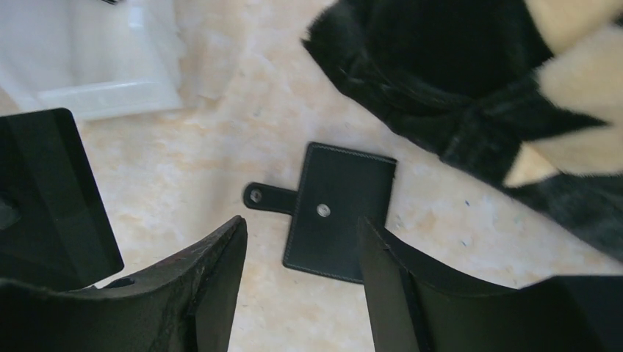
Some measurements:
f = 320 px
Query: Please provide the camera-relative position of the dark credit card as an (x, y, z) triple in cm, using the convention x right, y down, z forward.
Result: (-10.5, 0.8, 12.6)
